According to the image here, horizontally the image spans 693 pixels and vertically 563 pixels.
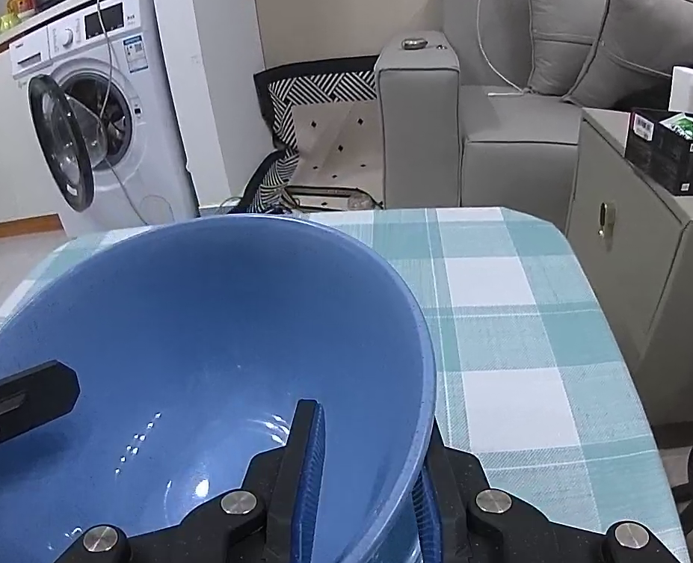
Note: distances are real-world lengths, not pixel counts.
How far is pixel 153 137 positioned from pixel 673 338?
143.8 centimetres

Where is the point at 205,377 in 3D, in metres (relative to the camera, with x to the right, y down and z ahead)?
(-0.064, 0.043, 0.197)

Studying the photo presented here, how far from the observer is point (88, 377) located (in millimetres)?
173

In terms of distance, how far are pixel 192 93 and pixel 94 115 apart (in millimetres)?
312

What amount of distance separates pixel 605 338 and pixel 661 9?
3.566 ft

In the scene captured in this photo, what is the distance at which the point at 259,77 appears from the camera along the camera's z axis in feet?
5.302

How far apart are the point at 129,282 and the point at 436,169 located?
3.166 ft

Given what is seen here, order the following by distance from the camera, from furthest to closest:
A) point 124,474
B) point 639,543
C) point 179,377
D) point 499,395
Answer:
point 499,395 > point 179,377 > point 124,474 > point 639,543

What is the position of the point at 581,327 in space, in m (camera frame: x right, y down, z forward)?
(0.200, 0.037, 0.353)

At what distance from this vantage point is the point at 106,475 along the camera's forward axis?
0.161 meters

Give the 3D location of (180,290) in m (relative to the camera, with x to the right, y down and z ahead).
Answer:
(-0.072, 0.003, 0.192)

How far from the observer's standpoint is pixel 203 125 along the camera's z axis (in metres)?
1.321

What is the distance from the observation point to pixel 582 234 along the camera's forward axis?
77.6cm

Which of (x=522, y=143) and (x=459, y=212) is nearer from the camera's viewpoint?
(x=459, y=212)

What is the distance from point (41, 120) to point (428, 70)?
1.269 m

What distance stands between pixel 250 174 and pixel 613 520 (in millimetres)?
1587

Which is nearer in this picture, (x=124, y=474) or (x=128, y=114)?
(x=124, y=474)

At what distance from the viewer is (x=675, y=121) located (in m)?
0.458

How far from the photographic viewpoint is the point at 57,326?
165 millimetres

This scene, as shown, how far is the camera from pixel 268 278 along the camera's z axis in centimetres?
18.5

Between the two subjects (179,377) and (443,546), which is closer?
(443,546)

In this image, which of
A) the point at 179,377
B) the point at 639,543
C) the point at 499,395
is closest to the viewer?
the point at 639,543

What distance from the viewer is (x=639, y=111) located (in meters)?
0.475
